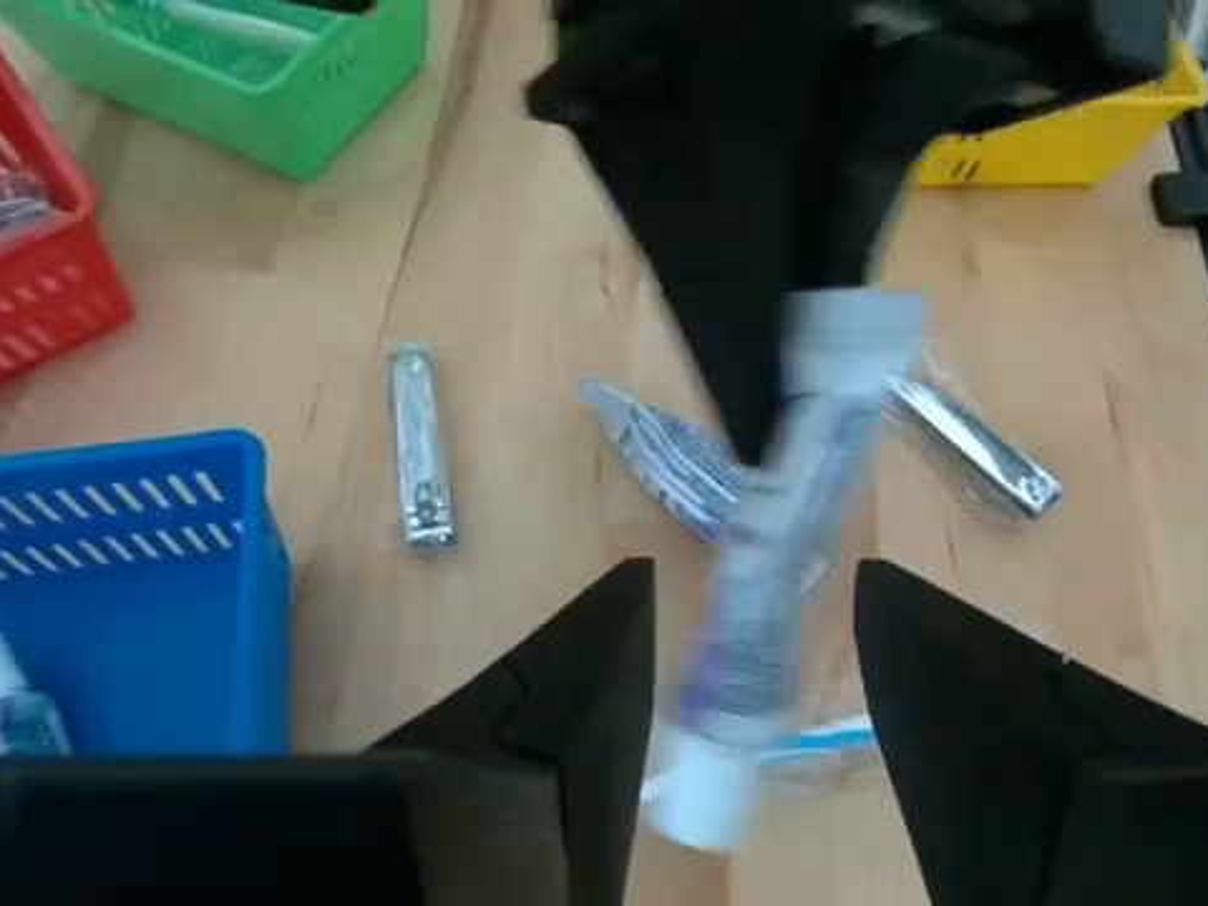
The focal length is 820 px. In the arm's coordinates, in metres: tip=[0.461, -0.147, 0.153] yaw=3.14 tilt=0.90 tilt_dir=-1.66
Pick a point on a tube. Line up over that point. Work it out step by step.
Tube: pixel (771, 567)
Going straight down, the gripper lands at: (727, 672)
Error right in the picture ≈ 0.007 m
Error up in the picture ≈ 0.015 m
Picture right, in the arm's axes = (cos(yaw), sin(yaw)) = (cos(3.14), sin(3.14)) = (-1.000, 0.002)
Picture up, in the arm's axes = (-sin(yaw), cos(yaw)) = (-0.002, -1.000)
Move = error right × picture right + error up × picture up = 0.007 × (-1.000, 0.002) + 0.015 × (-0.002, -1.000) = (-0.007, -0.015) m
New position = tip + move = (0.461, -0.147) + (-0.007, -0.015) = (0.454, -0.162) m
Length of the move = √((-0.007)² + (-0.015)²) = 0.017 m
Lined up already (within 0.02 m)? 0.017 < 0.02, so yes
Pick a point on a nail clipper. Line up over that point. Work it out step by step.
Nail clipper: pixel (419, 479)
Going straight down, the gripper lands at: (727, 672)
Error right in the picture ≈ -0.083 m
Error up in the picture ≈ 0.090 m
Picture right, in the arm's axes = (cos(yaw), sin(yaw)) = (cos(3.14), sin(3.14)) = (-1.000, 0.002)
Picture up, in the arm's axes = (-sin(yaw), cos(yaw)) = (-0.002, -1.000)
Move = error right × picture right + error up × picture up = -0.083 × (-1.000, 0.002) + 0.090 × (-0.002, -1.000) = (0.083, -0.090) m
New position = tip + move = (0.461, -0.147) + (0.083, -0.090) = (0.544, -0.237) m
Length of the move = √(0.083² + (-0.090)²) = 0.122 m
Lined up already (within 0.02 m)? 0.122 ≥ 0.02, so no
